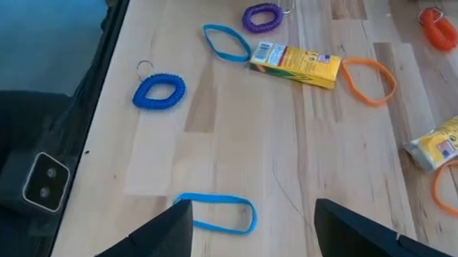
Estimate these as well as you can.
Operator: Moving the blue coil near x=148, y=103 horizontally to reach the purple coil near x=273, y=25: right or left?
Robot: right
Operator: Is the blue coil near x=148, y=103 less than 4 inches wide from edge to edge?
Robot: yes
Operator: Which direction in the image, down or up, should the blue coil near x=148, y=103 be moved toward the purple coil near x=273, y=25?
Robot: up
